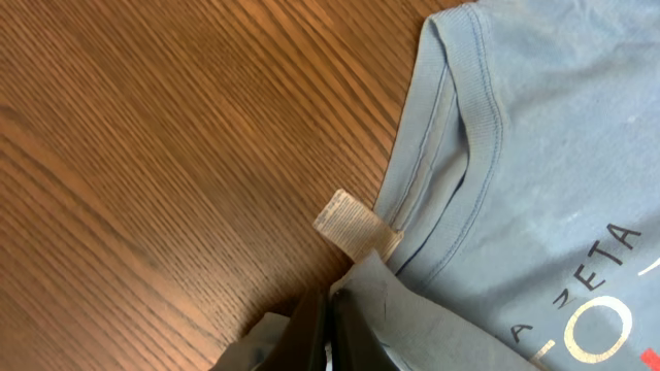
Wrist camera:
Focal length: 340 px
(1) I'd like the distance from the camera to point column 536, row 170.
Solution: 17.7 cm or so.
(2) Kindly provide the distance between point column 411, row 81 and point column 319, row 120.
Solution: Approximately 5.3 cm.
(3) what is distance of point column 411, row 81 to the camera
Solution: Approximately 17.7 cm.
